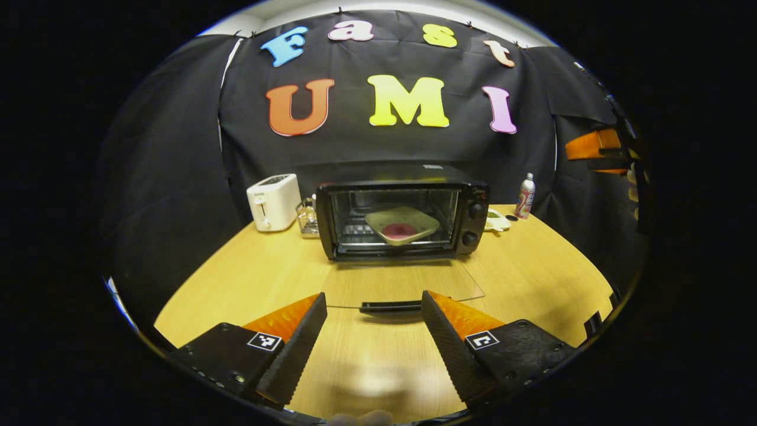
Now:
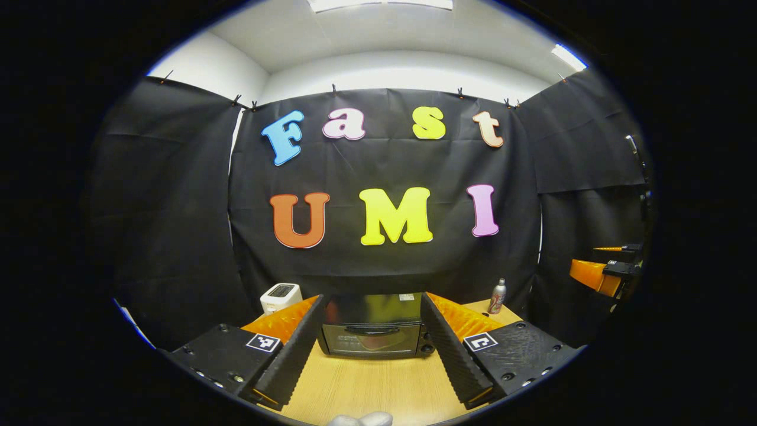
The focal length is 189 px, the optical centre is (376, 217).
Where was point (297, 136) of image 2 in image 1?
[299, 42]
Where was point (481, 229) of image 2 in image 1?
[499, 126]
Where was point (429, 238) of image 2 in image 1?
[446, 123]
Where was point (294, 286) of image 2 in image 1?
[290, 175]
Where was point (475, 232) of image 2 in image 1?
[494, 126]
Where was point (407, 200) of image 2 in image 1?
[420, 86]
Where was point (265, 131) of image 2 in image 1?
[264, 45]
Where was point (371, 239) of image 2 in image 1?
[380, 119]
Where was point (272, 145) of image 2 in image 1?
[272, 53]
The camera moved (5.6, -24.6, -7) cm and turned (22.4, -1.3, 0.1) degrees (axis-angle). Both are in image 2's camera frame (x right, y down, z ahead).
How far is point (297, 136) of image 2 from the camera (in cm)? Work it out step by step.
Same point in image 1: (299, 42)
Lens distortion: too large to triangulate
Depth ≈ 84.1 cm
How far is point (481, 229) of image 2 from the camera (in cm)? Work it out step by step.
Same point in image 1: (499, 126)
Lens distortion: too large to triangulate
Depth ≈ 80.8 cm
